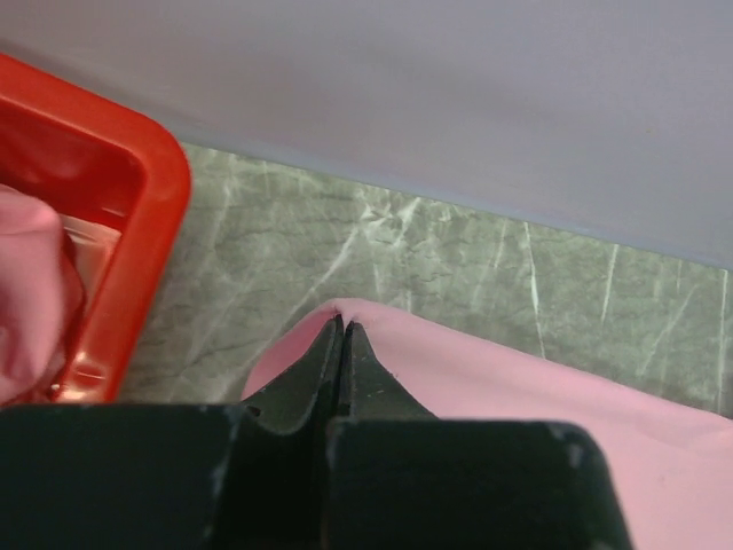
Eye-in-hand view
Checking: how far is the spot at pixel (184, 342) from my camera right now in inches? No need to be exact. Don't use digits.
Eight inches.

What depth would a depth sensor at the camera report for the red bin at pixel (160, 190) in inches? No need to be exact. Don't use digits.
Five inches.

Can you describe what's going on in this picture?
A dark gripper is reaching down to a piece of pink cloth, with its tips at the edge of the fabric. The cloth lies on a grey-green, marble-patterned surface, next to a glossy container with more fabric inside. A plain, pale greyish-purple surface fills the top of the view.

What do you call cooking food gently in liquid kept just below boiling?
Simmering

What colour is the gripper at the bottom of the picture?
The gripper is black.

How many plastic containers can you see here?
There is one plastic container.

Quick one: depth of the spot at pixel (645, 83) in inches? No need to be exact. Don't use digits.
Seven inches.

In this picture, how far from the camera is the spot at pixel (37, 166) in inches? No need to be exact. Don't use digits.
Six inches.

